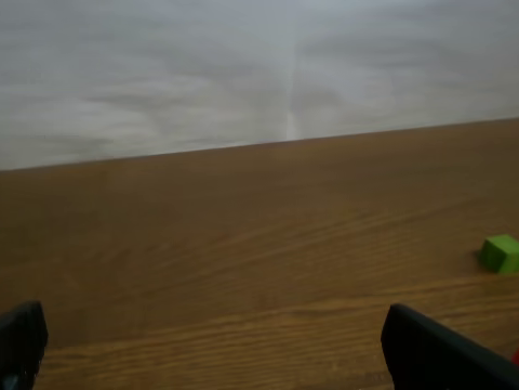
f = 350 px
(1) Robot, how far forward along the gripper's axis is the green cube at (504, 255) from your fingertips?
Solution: Roughly 22.7 centimetres ahead of the tips.
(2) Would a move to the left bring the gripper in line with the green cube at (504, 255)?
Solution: nope
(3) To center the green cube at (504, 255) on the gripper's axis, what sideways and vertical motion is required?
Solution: The gripper should go 27.6 centimetres right and 13.0 centimetres down.
